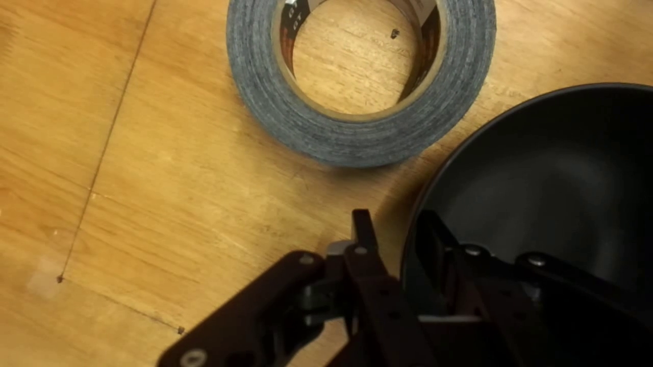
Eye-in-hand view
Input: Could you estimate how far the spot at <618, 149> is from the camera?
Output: Depth: 7.7 inches.
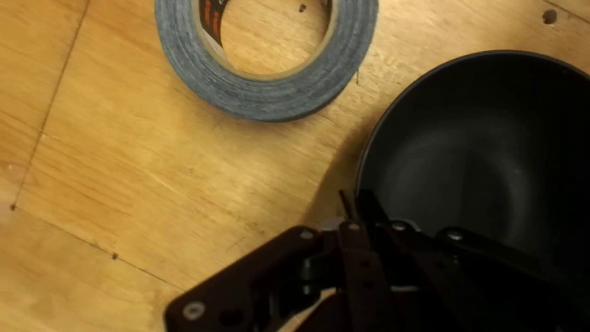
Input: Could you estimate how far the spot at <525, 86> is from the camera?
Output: Depth: 7.1 inches.
